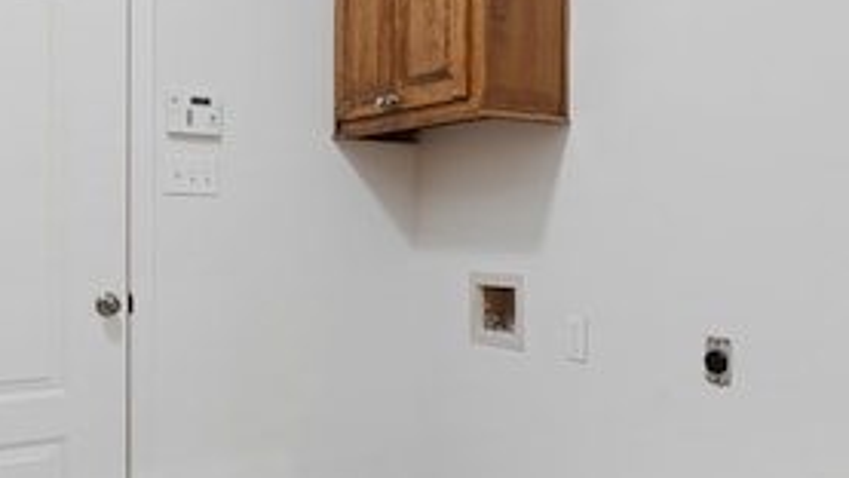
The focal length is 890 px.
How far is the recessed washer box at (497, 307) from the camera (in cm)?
265.4
